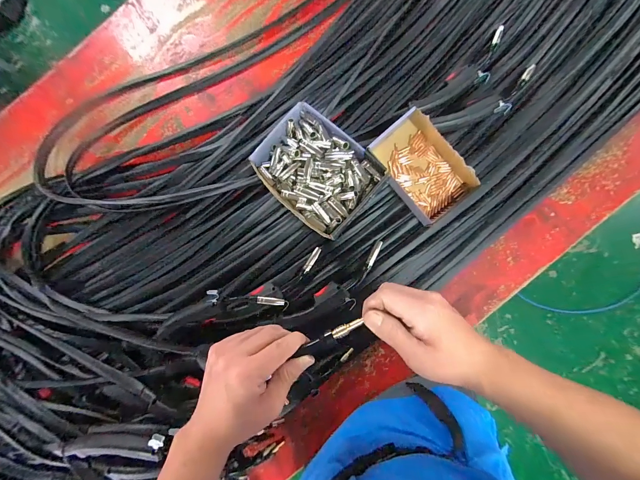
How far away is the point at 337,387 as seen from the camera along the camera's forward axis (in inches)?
24.21

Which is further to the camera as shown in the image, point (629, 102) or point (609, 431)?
point (629, 102)

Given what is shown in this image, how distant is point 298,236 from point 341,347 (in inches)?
9.98

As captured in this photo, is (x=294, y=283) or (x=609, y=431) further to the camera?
(x=294, y=283)

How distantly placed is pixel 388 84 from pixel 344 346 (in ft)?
1.988

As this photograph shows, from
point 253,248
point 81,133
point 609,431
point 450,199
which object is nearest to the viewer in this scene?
point 609,431

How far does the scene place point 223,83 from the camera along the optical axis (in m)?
0.764

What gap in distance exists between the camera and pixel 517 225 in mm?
618

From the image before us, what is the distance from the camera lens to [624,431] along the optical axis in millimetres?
260

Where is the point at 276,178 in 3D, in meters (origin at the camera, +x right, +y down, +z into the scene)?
(-0.093, -0.131, 0.616)

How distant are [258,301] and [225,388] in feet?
0.999

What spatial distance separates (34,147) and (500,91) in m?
1.187

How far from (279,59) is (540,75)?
602 millimetres

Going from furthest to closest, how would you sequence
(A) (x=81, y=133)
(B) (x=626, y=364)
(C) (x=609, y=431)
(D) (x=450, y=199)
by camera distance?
(B) (x=626, y=364) → (A) (x=81, y=133) → (D) (x=450, y=199) → (C) (x=609, y=431)

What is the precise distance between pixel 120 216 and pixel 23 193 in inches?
10.94

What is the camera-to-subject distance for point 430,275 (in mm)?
601

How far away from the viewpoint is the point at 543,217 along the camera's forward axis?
62.3cm

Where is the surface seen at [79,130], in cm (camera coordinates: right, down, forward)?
(-63.4, -28.9, 76.4)

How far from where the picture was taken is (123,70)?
0.780 meters

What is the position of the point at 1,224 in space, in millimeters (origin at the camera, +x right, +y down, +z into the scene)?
(-795, -39, 721)

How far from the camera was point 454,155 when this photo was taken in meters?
0.558

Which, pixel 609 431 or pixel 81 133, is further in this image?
pixel 81 133

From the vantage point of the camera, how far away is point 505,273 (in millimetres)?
609
